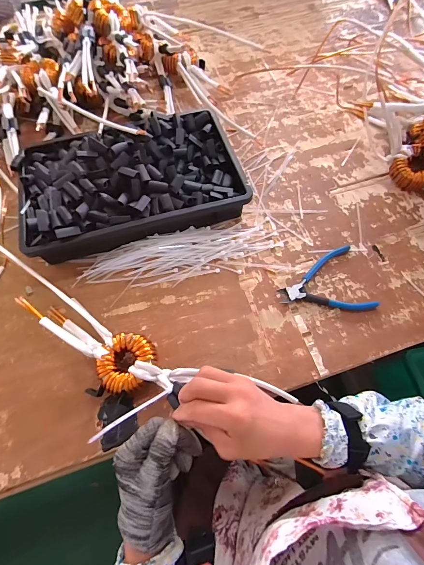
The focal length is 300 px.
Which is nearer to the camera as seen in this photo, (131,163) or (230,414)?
(230,414)

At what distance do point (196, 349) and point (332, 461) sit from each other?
0.705ft

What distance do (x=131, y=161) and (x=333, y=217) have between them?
36.3 centimetres

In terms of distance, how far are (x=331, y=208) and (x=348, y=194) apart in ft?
0.156

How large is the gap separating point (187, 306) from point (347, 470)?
0.291 meters

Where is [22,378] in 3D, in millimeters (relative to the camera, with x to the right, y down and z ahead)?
(-265, 134, 426)

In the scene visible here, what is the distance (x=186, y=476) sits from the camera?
480 millimetres

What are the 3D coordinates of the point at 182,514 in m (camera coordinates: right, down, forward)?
(-0.043, 0.344, 0.446)

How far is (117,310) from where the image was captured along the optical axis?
46.9 cm

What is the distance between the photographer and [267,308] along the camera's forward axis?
1.514ft

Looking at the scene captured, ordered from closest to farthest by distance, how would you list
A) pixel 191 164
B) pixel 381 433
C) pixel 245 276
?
pixel 381 433, pixel 245 276, pixel 191 164

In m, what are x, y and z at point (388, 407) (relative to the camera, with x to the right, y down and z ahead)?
(0.202, 0.143, 0.339)

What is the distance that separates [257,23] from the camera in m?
0.826

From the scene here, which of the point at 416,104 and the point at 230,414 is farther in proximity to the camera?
the point at 416,104

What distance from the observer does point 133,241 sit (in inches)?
19.58

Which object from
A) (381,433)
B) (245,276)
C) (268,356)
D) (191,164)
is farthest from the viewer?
(191,164)

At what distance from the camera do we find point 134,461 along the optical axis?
0.976ft

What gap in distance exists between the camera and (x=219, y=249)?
50.5cm

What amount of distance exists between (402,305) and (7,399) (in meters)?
0.584

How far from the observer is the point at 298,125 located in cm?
64.5

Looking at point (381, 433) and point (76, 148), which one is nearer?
point (381, 433)

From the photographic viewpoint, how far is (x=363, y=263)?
49.3 centimetres

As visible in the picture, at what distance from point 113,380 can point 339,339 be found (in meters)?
0.316
